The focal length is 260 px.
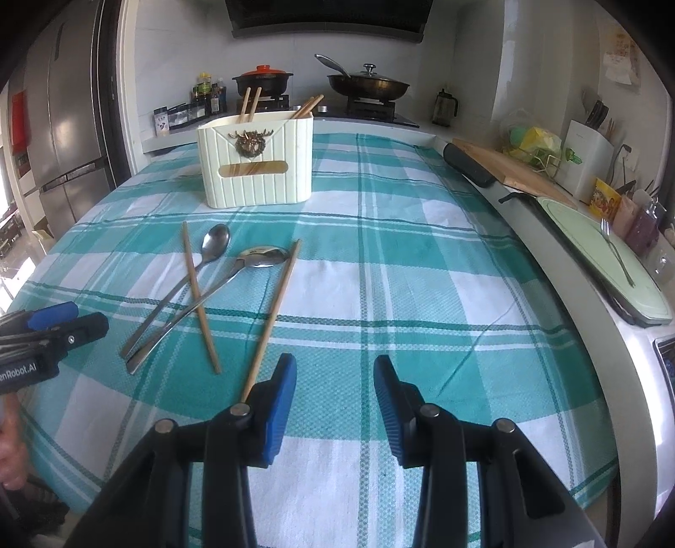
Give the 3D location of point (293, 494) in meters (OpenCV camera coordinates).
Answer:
(-0.023, 0.116, 0.113)

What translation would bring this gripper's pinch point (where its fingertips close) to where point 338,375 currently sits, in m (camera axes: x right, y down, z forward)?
(0.002, 0.022, 0.046)

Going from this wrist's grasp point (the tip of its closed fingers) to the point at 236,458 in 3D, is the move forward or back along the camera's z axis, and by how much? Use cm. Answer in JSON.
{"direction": "back", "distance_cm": 7.4}

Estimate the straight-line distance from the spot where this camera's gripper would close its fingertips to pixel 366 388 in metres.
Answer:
0.05

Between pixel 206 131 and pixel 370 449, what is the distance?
0.37m

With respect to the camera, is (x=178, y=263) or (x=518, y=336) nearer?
(x=518, y=336)

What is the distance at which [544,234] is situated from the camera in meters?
0.25

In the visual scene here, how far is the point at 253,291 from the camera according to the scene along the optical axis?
22.8cm

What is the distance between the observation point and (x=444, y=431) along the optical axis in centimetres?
6.5

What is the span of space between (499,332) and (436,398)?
9.9cm

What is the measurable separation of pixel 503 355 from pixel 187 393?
0.26 metres

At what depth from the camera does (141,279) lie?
229 millimetres

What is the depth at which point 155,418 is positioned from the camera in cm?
13.4

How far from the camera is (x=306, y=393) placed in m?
0.16

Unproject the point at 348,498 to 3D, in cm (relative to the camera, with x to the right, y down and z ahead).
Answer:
(0.9, 11.8, 11.3)

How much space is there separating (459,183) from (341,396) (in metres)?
0.52

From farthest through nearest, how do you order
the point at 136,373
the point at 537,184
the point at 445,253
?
the point at 537,184 > the point at 445,253 > the point at 136,373

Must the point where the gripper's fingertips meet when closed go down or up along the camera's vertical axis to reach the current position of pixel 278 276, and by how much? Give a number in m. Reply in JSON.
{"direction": "up", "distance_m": 0.051}

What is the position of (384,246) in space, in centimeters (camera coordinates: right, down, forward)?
(5.8, -5.1, 28.7)

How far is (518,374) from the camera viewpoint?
173 mm

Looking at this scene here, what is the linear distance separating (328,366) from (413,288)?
0.11 meters

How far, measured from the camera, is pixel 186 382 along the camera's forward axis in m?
0.16

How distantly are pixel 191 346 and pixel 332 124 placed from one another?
72.1 cm

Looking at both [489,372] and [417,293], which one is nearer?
[489,372]

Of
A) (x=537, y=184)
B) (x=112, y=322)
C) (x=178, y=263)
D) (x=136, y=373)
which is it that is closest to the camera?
(x=136, y=373)

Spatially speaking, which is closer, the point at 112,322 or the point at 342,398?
the point at 342,398

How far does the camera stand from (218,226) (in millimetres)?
261
